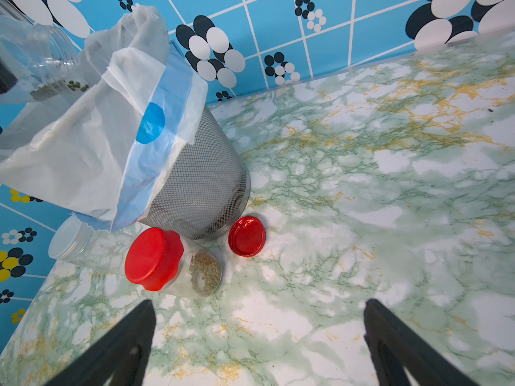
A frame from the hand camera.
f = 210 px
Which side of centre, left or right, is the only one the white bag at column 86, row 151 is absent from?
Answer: Right
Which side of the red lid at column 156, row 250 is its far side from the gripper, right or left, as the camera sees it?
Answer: Left
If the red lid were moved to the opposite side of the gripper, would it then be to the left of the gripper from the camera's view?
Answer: No
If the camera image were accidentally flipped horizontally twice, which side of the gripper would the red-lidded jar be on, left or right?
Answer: Left
